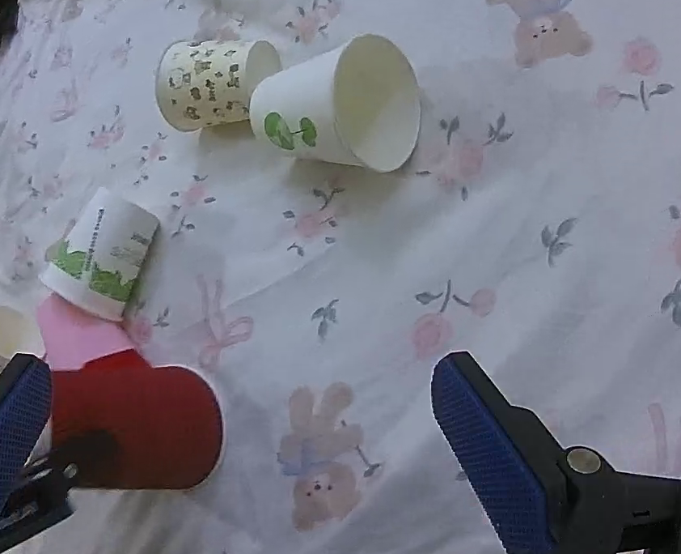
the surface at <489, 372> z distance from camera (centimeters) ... 22.2
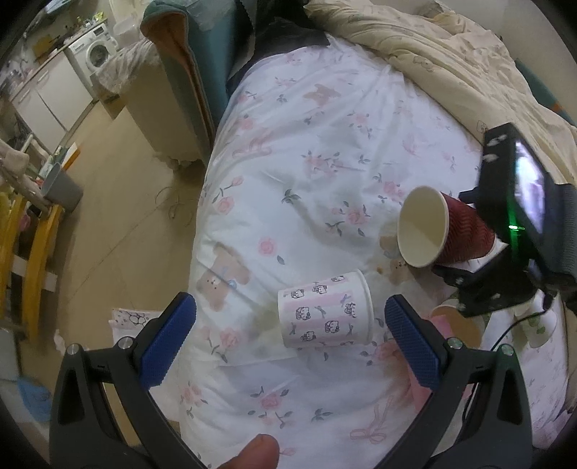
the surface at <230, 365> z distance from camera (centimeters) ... 17.4
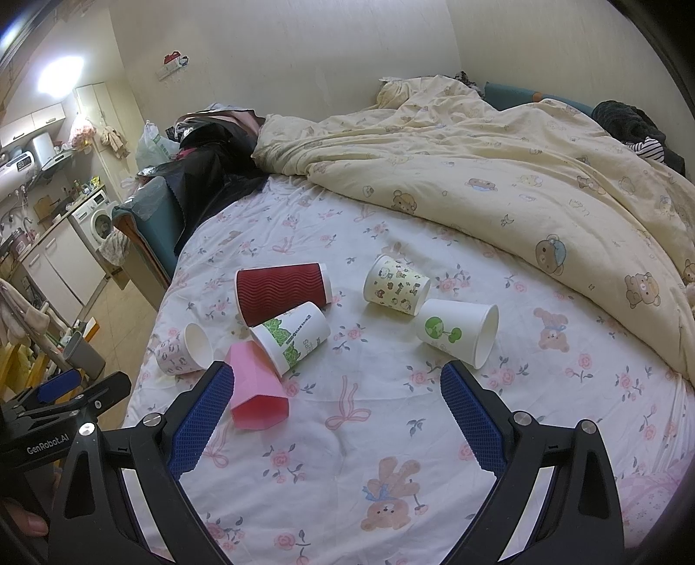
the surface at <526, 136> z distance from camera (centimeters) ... 52.2
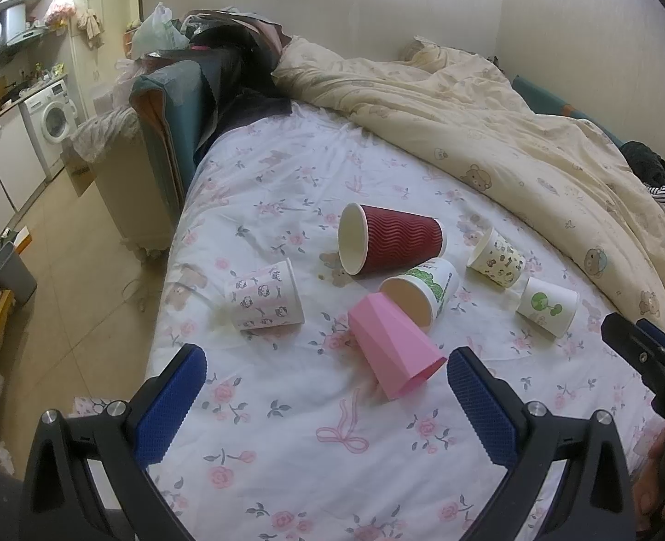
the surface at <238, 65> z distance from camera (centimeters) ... 71.4
